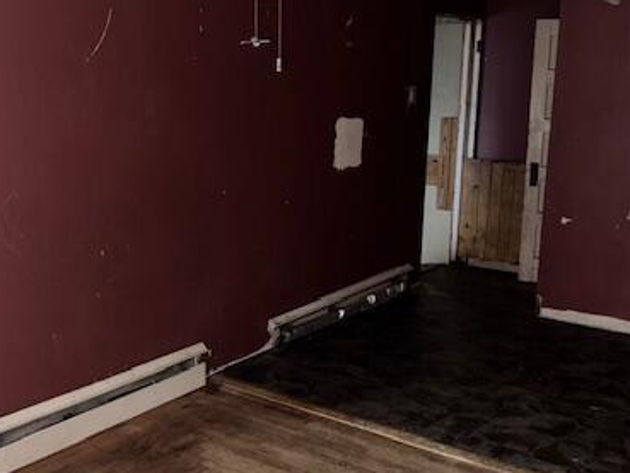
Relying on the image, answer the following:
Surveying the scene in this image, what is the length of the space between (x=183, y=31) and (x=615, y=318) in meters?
3.32

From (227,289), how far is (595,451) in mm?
1936

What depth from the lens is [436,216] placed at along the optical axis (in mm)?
6946

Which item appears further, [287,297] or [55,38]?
[287,297]

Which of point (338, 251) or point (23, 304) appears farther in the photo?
point (338, 251)

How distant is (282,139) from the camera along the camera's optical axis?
4.50 metres

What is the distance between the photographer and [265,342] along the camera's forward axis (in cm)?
456

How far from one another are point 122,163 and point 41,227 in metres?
0.50

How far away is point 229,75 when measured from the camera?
4.04 meters

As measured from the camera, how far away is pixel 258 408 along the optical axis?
3.85 m

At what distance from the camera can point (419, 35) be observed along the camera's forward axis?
18.8 feet

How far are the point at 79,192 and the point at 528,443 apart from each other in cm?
223

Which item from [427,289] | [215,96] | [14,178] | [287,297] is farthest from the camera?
[427,289]

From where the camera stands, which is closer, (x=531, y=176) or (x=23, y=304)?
(x=23, y=304)

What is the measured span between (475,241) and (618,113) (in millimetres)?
2050

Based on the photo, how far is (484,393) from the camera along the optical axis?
13.4 ft

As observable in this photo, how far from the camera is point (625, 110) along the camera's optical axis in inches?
197

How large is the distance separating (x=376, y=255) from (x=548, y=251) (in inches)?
45.3

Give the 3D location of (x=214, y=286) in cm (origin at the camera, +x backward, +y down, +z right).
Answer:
(-414, 26, -53)

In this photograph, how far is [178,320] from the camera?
3.94 meters

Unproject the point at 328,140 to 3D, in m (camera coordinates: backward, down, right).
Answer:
(-4.90, -0.59, 0.08)

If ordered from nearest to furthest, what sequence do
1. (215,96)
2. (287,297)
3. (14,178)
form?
1. (14,178)
2. (215,96)
3. (287,297)

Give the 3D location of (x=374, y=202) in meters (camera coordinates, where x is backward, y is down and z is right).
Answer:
(-5.49, -0.23, 0.41)
